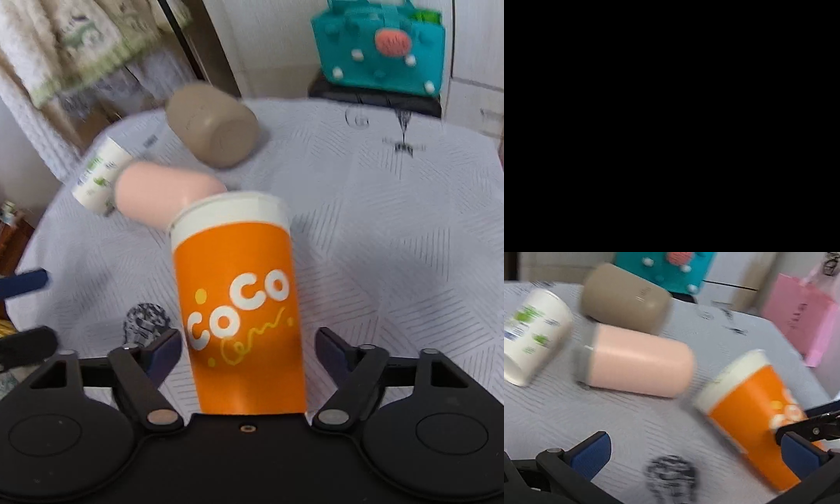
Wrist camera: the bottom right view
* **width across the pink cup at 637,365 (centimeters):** 6
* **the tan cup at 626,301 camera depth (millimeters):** 291
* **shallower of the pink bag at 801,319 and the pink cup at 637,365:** pink cup
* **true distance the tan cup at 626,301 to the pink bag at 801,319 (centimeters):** 78
